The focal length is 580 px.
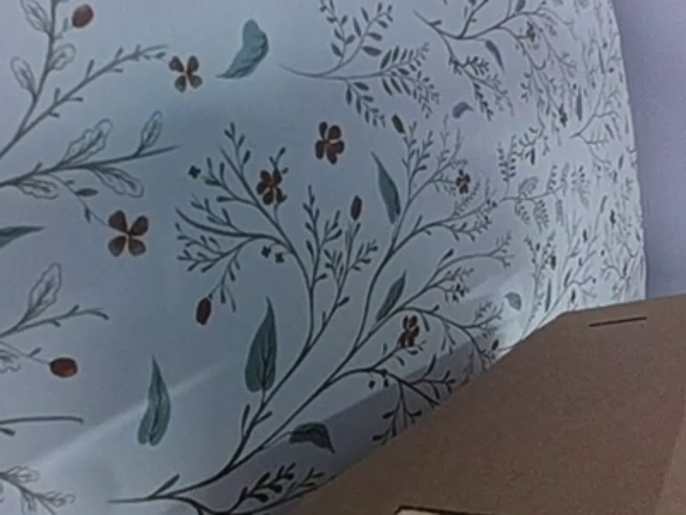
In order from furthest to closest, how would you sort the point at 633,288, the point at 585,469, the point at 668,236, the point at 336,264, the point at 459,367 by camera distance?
the point at 668,236, the point at 633,288, the point at 459,367, the point at 336,264, the point at 585,469

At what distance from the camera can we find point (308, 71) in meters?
0.214

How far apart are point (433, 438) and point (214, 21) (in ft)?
0.499

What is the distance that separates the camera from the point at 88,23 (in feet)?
0.480

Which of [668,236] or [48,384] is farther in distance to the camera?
[668,236]

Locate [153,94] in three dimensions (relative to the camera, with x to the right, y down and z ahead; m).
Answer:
(-0.057, -0.049, 0.164)

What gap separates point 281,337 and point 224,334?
2.5 cm

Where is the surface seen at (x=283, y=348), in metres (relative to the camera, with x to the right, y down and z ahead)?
(-0.021, 0.033, 0.207)

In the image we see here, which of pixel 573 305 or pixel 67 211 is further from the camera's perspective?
pixel 573 305

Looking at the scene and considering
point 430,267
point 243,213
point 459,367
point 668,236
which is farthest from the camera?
point 668,236

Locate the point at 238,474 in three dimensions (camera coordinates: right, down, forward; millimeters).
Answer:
(-36, 76, 191)

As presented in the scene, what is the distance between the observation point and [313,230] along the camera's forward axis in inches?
8.55

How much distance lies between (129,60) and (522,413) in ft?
0.529

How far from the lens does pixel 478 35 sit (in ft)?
1.055

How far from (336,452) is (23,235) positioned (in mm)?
151

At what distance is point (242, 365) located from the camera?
19.2 centimetres

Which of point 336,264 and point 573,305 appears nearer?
point 336,264

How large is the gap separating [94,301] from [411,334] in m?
0.156

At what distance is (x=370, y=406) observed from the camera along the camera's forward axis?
246 mm

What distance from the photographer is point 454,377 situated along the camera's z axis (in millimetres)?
299

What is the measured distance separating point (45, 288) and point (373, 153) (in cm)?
14.9

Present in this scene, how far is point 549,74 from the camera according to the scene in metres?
0.411

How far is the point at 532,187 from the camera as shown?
0.376 metres
